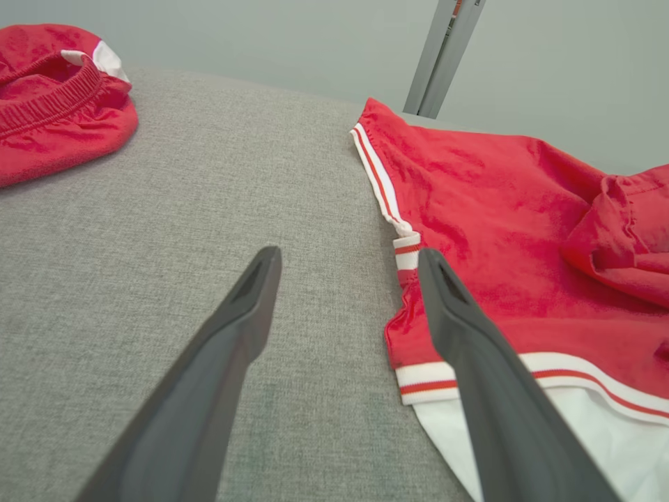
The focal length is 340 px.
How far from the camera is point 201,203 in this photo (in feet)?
0.702

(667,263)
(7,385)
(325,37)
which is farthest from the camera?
(325,37)

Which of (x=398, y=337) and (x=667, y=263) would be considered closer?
(x=398, y=337)

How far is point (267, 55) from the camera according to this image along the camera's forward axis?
625mm

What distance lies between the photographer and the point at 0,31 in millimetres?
237

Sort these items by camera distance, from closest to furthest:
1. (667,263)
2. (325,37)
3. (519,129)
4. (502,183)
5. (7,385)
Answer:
1. (7,385)
2. (667,263)
3. (502,183)
4. (325,37)
5. (519,129)

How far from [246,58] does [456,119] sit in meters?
0.442

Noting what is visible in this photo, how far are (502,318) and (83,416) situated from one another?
0.657 feet

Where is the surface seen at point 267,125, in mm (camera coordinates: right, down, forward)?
(-59, -111, 297)

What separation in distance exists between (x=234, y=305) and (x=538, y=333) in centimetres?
16.7

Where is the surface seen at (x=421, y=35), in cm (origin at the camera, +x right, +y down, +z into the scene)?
(15.9, -39.4, 59.9)

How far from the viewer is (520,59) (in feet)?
2.043

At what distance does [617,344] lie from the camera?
18.4 centimetres

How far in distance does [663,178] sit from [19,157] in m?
0.465

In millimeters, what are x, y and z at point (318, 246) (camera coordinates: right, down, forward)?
(-10, -3, 208)

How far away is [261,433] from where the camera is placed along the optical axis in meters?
0.141

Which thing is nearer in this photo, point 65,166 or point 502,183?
point 65,166

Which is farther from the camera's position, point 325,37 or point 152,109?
point 325,37

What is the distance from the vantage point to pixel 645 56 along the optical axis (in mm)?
605

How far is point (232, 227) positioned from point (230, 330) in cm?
14.0

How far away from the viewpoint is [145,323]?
0.524 ft

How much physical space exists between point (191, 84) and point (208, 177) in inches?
6.85

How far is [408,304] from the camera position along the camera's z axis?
0.602ft
